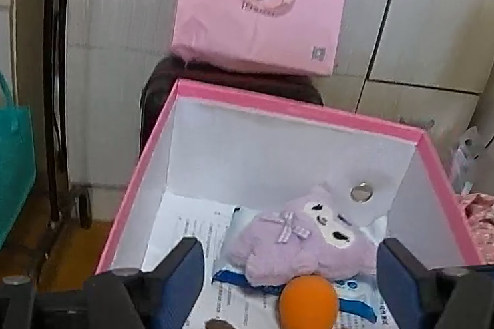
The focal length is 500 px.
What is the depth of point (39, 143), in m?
1.204
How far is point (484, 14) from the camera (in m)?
1.166
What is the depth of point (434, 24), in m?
1.159
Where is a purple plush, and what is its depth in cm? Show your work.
Location: (307, 237)
Edge pixels: (231, 241), (361, 230)
Apparent span = sqrt((361 - 231)^2 + (241 - 230)^2) = 130 px
Physical span: about 9.7 cm
Depth = focal length * physical span / apparent span = 500 * 9.7 / 130 = 37.3 cm
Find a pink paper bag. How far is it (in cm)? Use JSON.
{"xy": [259, 5], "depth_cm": 93.5}
